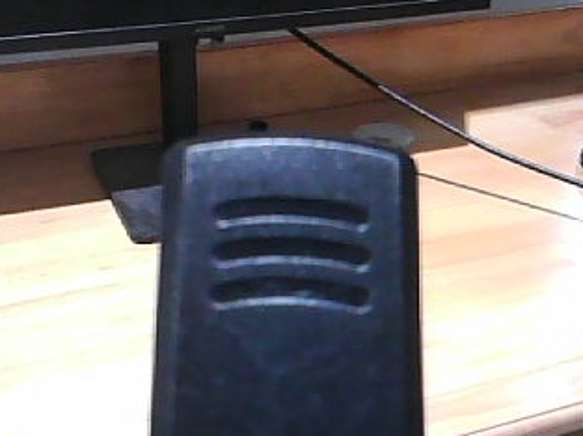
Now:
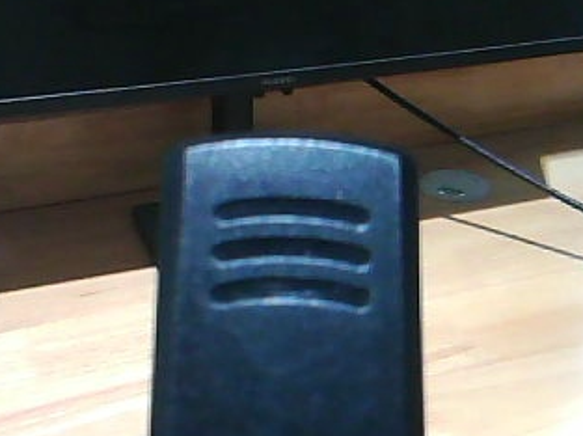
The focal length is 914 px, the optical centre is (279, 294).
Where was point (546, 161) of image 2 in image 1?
[470, 115]
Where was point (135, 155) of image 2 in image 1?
[94, 106]
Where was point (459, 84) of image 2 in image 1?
[391, 46]
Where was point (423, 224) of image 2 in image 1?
hidden
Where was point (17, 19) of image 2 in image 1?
out of view
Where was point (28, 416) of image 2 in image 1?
out of view
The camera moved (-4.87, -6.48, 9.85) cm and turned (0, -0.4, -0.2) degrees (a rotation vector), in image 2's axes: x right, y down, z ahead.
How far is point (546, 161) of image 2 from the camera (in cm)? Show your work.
Same point in image 1: (470, 115)
Lens distortion: small
With the camera's turn undone = (470, 115) rotated by (0, 0.4, 0.2) degrees = (477, 115)
Disparity in x = 477 − 546 = -69 px
Pixels from centre = 477 − 279 = 198 px
Depth = (focal length × move right − pixels from centre × move ahead) / disparity = (914 × (-4.87) − 198 × 9.85) / (-69) = (-4451.18 − 1950.3) / (-69) = -6401.48 / (-69) = 92.8 cm
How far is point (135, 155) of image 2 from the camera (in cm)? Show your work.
Same point in image 1: (94, 106)
Lens distortion: small
With the camera's turn undone = (94, 106) rotated by (0, 0.4, 0.2) degrees = (101, 106)
Disparity in y = 106 − 155 = -49 px
Pixels from centre = 106 − 294 = -188 px
Depth = (focal length × move down − pixels from centre × move ahead) / disparity = (914 × (-6.48) − (-188) × 9.85) / (-49) = (-5922.72 − (-1851.8)) / (-49) = -4070.92 / (-49) = 83.1 cm
